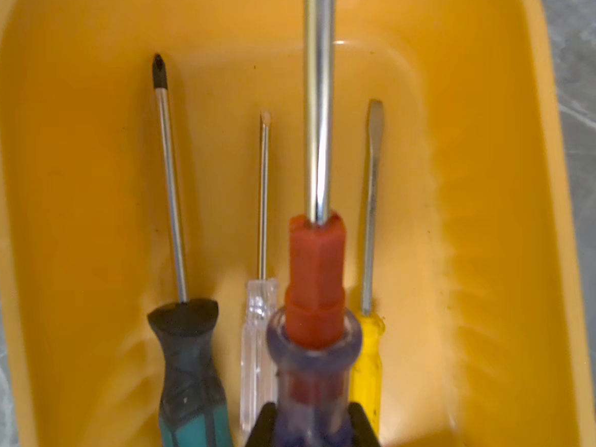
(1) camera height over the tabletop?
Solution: roughly 16.6 cm
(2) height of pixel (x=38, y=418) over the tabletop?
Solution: roughly 6.5 cm
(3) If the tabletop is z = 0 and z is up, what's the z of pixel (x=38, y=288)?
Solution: roughly 6.1 cm
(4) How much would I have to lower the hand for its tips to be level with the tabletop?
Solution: roughly 7.1 cm
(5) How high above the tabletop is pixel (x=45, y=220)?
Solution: roughly 5.6 cm
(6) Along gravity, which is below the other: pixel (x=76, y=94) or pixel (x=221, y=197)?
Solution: pixel (x=221, y=197)
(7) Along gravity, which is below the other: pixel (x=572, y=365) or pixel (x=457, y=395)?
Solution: pixel (x=457, y=395)
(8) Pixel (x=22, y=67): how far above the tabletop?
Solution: roughly 6.0 cm
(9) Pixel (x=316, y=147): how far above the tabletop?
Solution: roughly 10.1 cm
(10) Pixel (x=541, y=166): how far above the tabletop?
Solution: roughly 6.4 cm
